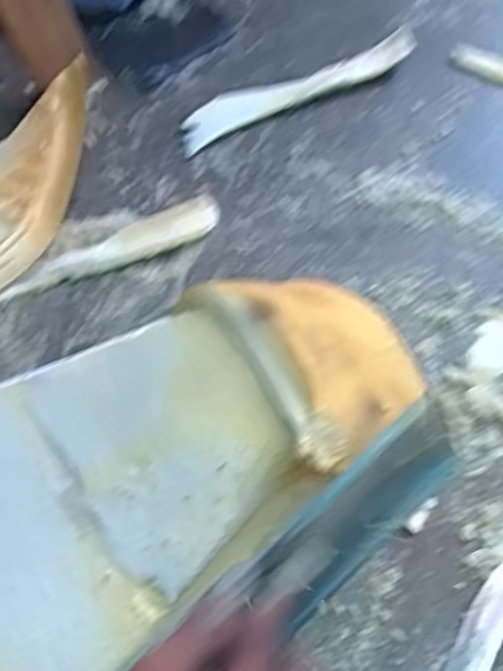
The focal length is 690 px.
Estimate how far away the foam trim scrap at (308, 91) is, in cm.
66.5
